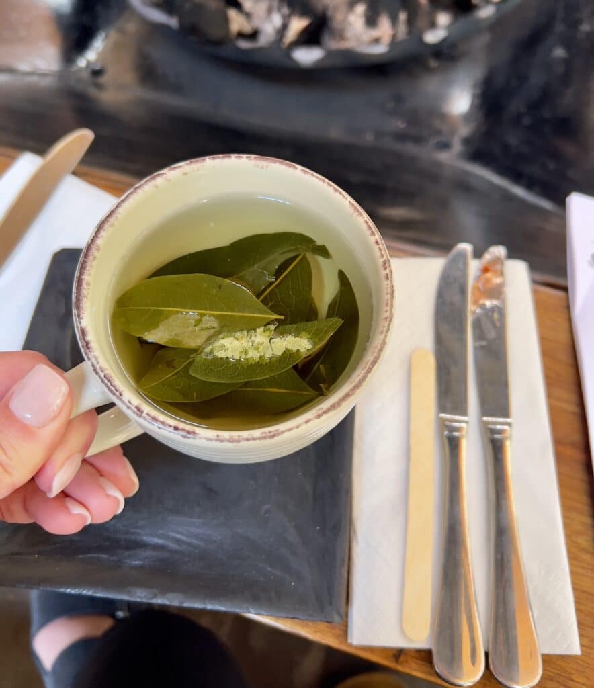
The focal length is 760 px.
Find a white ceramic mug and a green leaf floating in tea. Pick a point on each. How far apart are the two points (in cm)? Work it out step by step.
White ceramic mug: pixel (116, 279), depth ≈ 25.5 cm
Green leaf floating in tea: pixel (246, 258), depth ≈ 27.3 cm
Difference in the image plane ≈ 4.3 cm
Depth difference = 27.3 − 25.5 = 1.8 cm
Total distance = √(difference in the image plane² + depth difference²) = √(4.3² + 1.8²) = 4.7 cm
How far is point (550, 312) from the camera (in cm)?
32.9
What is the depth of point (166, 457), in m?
0.28
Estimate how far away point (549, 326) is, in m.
0.33
